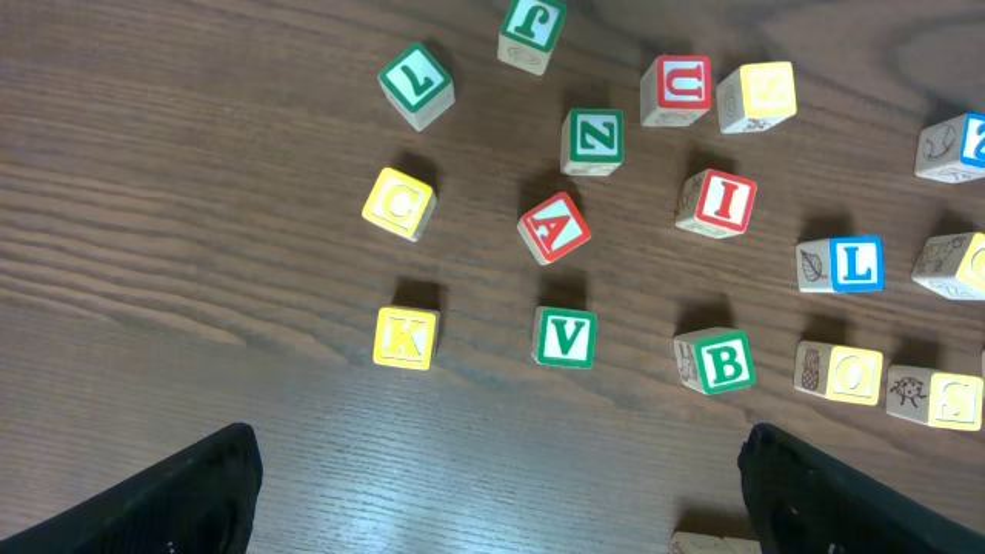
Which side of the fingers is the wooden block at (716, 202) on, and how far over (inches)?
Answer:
Roughly 4.8 inches to the right for the wooden block at (716, 202).
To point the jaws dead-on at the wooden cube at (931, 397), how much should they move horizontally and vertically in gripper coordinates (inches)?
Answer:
To line the gripper up with the wooden cube at (931, 397) in its own frame, it should move 9.5 inches to the right and 4.2 inches down.
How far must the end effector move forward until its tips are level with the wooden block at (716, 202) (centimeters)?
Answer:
It's 19.2 centimeters.
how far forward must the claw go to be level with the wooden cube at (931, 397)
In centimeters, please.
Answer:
14.6 centimeters forward.
